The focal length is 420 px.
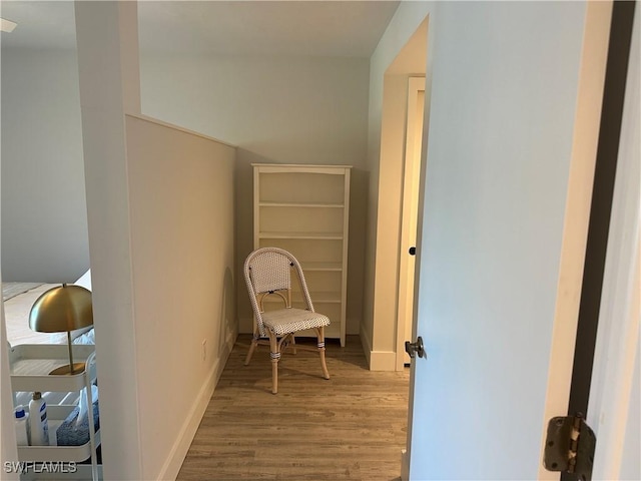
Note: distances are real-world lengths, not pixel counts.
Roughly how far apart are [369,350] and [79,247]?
2753mm

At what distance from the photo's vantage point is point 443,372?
1.06 m

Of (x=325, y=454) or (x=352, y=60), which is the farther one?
(x=352, y=60)

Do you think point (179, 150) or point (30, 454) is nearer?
point (30, 454)

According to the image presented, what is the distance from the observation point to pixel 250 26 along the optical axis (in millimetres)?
2779

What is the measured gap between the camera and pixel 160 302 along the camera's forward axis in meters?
1.76

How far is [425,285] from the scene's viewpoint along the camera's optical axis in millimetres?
1259

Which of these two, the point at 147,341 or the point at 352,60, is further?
the point at 352,60

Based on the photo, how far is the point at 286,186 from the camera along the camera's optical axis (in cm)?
365

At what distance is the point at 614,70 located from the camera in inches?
20.0

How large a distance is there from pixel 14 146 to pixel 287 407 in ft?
10.6

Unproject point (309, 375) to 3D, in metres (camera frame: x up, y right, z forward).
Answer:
(-0.98, -0.08, 3.03)

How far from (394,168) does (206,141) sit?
4.15 ft

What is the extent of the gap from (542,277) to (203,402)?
7.67 feet

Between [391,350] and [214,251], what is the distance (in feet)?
4.86

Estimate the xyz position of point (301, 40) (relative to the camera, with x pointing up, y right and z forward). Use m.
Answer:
(1.47, -0.14, 3.06)

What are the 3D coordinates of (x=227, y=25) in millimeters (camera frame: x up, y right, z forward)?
(1423, -614, 2764)

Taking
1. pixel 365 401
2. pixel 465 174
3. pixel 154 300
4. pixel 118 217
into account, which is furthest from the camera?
pixel 365 401

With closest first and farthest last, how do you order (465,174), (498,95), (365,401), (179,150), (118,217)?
(498,95) < (465,174) < (118,217) < (179,150) < (365,401)

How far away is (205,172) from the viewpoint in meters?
2.52

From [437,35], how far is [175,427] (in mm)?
1982

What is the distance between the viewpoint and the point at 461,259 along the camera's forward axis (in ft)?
3.08

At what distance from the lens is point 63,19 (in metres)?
2.75
